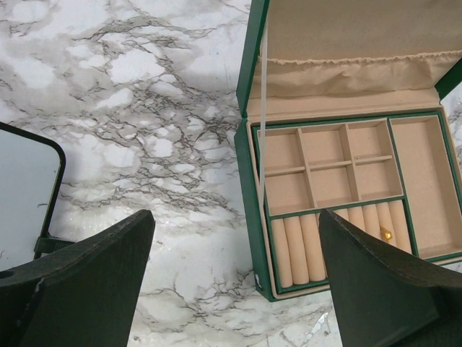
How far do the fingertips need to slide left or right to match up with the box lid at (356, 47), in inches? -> 3.9 inches right or so.
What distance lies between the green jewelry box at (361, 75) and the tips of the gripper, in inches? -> I'd put it at 8.3 inches.
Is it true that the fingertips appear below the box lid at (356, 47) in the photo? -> Yes.
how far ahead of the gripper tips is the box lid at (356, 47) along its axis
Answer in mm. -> About 172 millimeters.
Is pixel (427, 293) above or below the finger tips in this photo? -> In the photo, pixel (427, 293) is below the finger tips.
